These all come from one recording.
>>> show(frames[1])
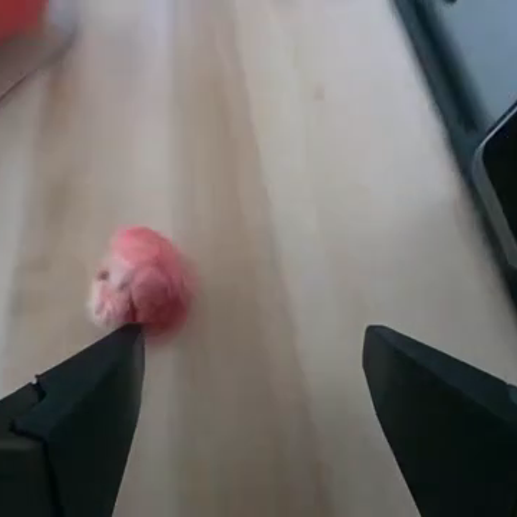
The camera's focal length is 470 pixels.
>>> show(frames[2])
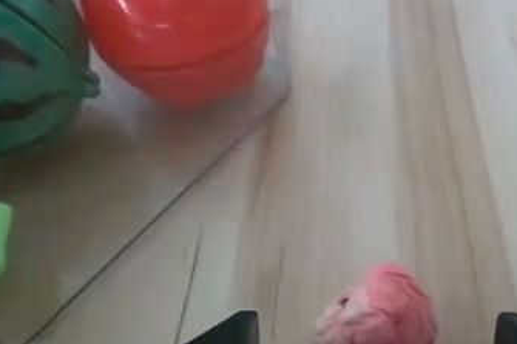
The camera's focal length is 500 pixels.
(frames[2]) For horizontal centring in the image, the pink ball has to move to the left.
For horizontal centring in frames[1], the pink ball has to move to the right.
